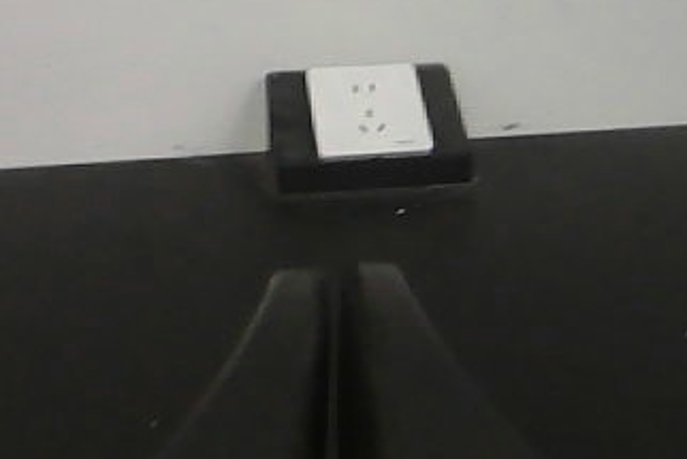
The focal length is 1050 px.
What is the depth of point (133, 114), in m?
0.824
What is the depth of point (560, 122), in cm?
87.9
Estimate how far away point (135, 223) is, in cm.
72.2
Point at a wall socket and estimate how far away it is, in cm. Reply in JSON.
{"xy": [370, 112], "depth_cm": 79.0}
